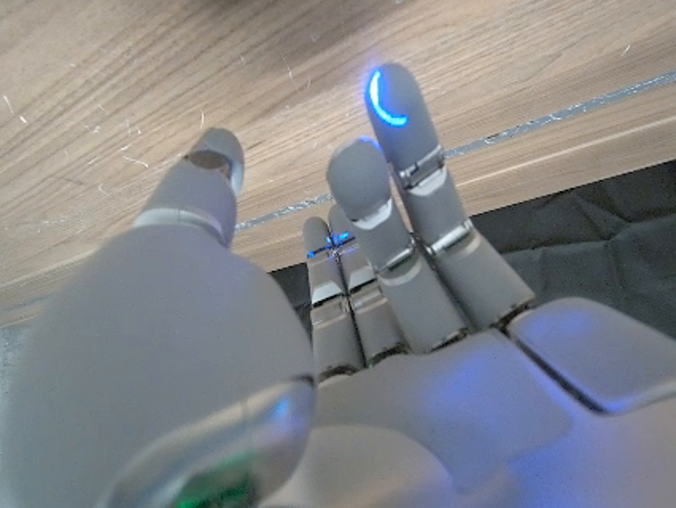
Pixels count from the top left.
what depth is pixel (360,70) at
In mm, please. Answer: Pixel (360,70) is at a depth of 217 mm.
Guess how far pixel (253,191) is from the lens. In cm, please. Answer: From the viewpoint of this photo, pixel (253,191) is 35.2 cm away.
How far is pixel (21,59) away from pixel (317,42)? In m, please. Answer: The estimated distance from pixel (317,42) to pixel (21,59) is 0.139 m.
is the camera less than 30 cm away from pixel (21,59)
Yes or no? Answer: Yes
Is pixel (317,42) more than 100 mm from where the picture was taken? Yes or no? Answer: Yes
